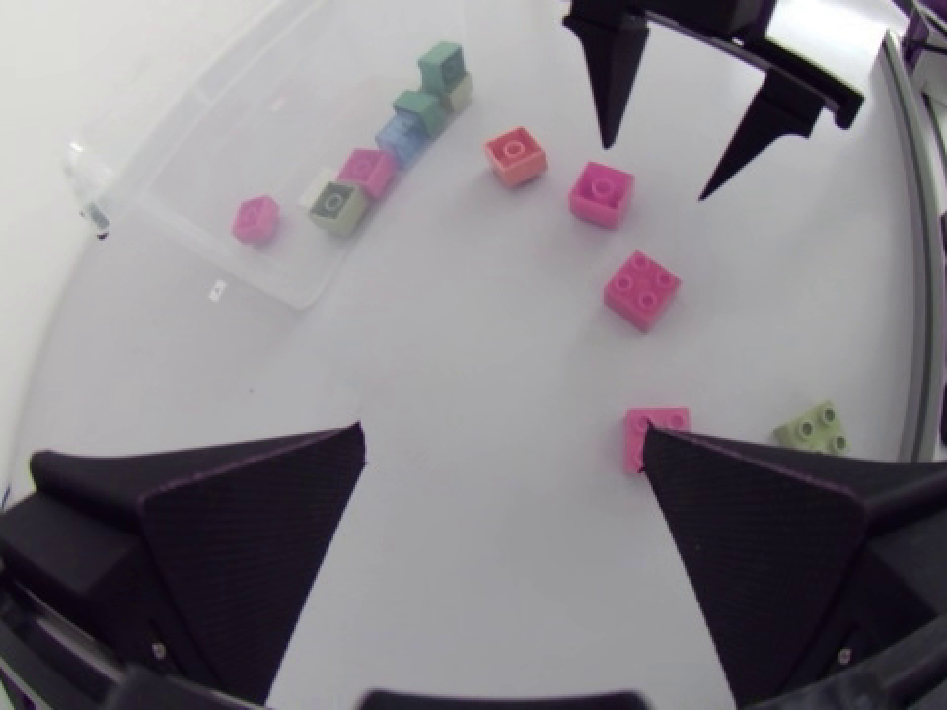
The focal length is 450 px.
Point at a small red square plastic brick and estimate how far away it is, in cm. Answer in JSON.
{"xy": [642, 288], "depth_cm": 23.1}
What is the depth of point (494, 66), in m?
0.353
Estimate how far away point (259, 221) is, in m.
0.220
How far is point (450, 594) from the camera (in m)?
0.207
